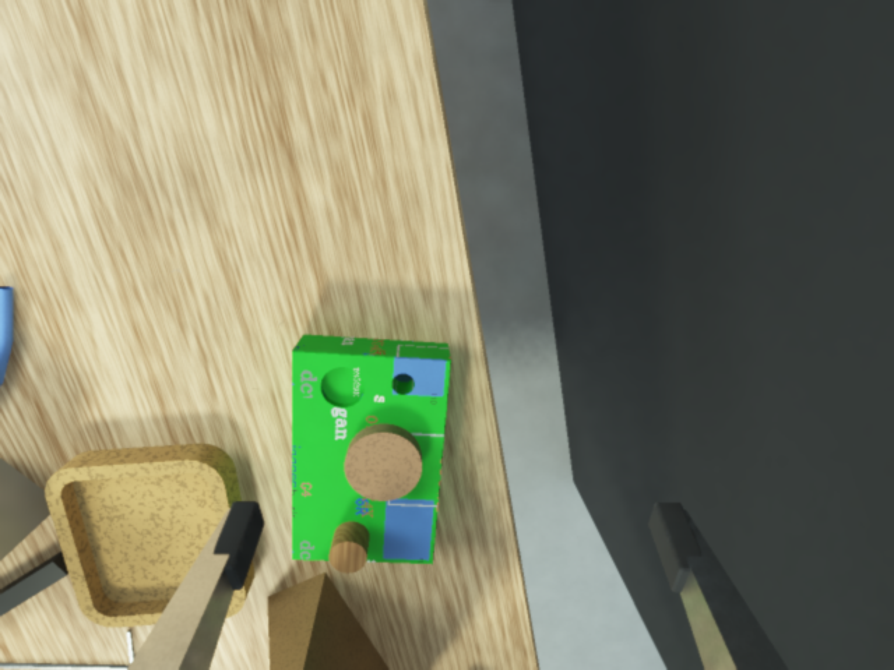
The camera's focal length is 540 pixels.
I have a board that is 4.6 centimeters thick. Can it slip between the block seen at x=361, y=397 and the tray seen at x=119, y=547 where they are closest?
no
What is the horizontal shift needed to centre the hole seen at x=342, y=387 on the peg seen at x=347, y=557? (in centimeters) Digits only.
8.7
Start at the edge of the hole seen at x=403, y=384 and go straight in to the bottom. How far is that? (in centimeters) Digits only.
1.7
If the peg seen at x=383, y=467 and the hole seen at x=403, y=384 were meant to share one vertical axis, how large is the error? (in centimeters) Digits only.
4.2
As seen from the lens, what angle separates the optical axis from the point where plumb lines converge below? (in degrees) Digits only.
17
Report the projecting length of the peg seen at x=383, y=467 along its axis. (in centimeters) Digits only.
1.0
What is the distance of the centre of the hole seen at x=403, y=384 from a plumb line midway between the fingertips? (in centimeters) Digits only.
2.5
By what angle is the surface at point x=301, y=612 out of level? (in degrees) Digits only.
90
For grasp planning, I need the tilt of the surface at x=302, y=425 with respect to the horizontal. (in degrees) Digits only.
0
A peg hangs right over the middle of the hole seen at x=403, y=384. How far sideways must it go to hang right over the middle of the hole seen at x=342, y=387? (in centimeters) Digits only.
3.0
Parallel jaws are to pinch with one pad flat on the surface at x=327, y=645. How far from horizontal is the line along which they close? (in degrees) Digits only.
0
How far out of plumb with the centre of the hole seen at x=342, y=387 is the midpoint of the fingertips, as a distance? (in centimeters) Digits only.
5.1
